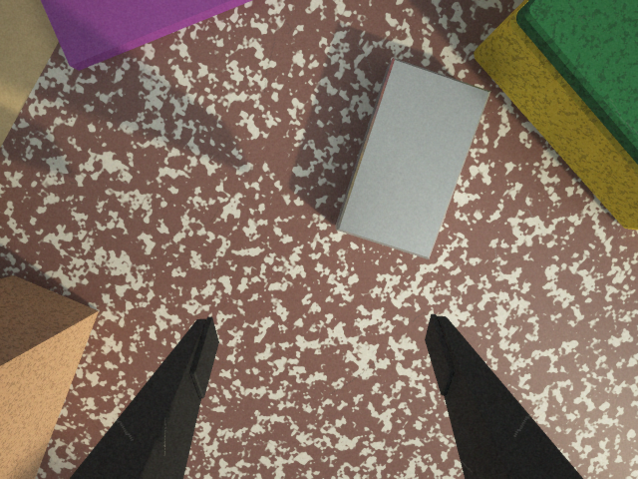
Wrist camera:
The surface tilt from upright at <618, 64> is 90 deg.
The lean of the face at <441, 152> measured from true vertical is 90 deg.
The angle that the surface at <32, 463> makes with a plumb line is 0 deg.
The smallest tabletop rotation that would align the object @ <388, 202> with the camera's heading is 18 deg.
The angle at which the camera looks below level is 82 deg.
